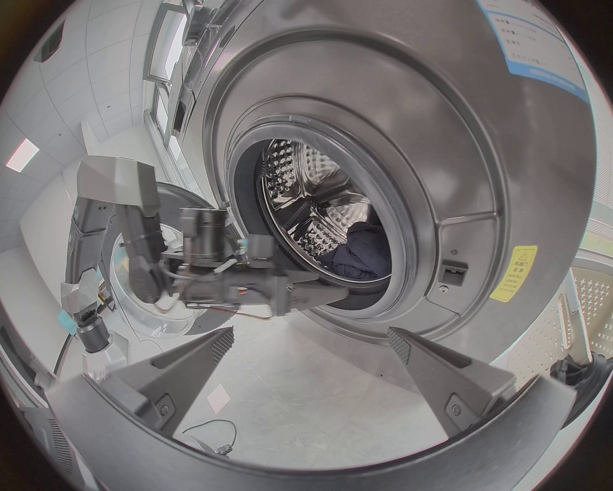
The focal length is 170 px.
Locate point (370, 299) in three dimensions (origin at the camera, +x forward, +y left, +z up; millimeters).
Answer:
(240, -98, -85)

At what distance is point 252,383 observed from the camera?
47.0cm

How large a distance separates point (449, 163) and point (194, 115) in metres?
0.332

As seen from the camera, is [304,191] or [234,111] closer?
[234,111]

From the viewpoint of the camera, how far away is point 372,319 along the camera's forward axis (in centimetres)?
22.2

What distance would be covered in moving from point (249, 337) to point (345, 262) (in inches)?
22.37

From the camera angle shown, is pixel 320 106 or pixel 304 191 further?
pixel 304 191

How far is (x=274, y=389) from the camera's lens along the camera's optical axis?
0.438 m

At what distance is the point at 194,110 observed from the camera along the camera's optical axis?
0.595ft

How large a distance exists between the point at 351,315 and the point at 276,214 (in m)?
0.285

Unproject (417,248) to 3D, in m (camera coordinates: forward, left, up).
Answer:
(0.121, -0.090, -0.003)

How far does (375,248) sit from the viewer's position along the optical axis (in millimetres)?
340

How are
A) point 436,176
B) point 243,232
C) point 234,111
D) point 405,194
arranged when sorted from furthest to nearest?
point 243,232 → point 234,111 → point 405,194 → point 436,176

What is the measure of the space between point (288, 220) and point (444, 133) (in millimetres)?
433

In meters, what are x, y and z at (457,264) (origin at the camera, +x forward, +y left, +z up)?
(0.101, -0.117, -0.015)

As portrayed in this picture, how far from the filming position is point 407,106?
0.068 m

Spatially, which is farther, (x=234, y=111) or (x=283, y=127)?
(x=234, y=111)

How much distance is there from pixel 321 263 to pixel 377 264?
0.145m

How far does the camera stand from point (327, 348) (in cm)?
51.2

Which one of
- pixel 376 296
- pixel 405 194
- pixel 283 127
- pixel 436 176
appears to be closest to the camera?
pixel 436 176

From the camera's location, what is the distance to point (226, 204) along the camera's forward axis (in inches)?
12.94

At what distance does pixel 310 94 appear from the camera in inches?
3.90
